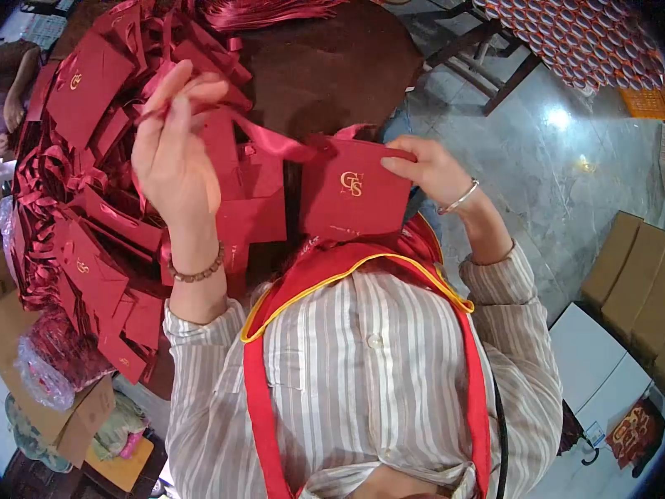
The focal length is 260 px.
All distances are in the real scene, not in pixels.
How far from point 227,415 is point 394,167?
29.2 centimetres

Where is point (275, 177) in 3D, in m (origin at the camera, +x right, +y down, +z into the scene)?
(-0.074, -0.094, 0.319)

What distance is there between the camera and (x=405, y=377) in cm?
15.7

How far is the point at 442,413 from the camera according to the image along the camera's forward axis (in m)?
0.14

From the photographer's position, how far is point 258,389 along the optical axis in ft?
0.53

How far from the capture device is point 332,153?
294mm

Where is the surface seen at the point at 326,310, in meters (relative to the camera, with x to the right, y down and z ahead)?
(-0.005, 0.045, 0.186)

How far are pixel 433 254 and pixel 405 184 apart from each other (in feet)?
0.59

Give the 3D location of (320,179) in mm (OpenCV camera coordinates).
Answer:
(-15, -88, 314)

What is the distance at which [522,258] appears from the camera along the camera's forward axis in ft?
0.83

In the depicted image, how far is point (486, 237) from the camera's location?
0.26m

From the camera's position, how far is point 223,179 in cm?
31.7

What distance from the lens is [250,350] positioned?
18.9 centimetres

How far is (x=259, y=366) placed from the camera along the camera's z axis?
174 mm
